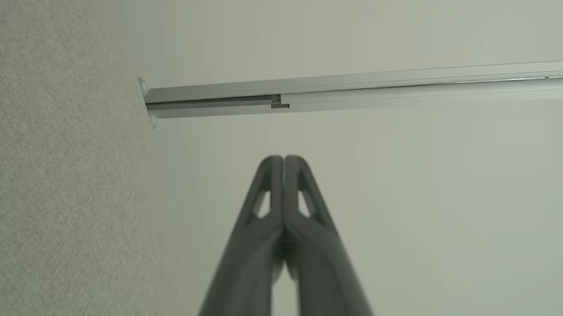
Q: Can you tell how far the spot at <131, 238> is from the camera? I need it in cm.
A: about 34.8cm
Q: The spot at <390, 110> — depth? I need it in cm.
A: about 74.1cm
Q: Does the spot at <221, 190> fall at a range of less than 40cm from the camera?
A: no
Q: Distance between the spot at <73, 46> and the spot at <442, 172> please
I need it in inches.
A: about 28.4in
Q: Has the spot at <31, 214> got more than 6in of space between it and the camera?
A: yes
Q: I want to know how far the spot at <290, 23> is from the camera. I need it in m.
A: about 0.670m
